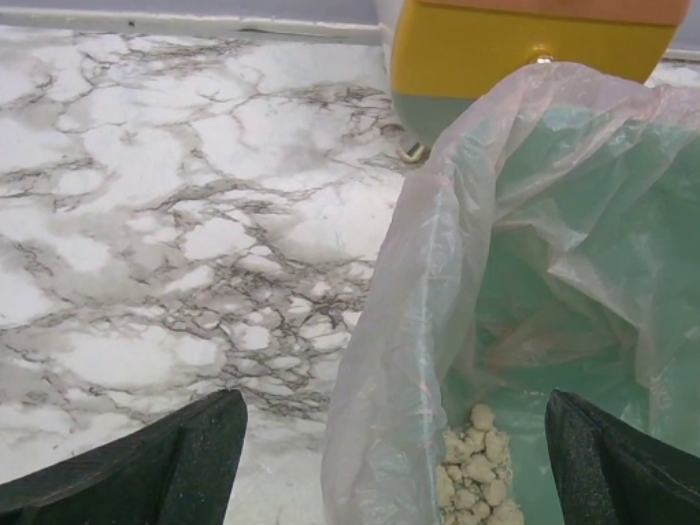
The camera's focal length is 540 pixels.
the cylinder at (537, 41) lateral offset from jaws: Right 9.7 cm
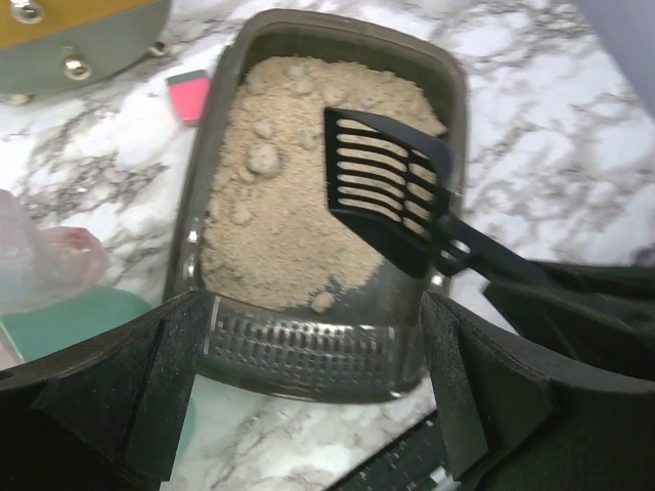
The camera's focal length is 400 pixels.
the scoop at (384, 190) lateral offset from jaws: Right 4.6 cm
